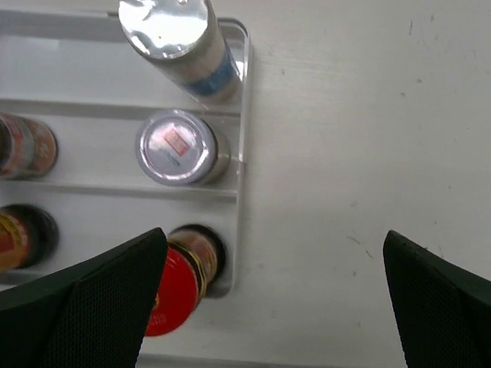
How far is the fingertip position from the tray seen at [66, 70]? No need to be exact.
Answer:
roughly 0.35m
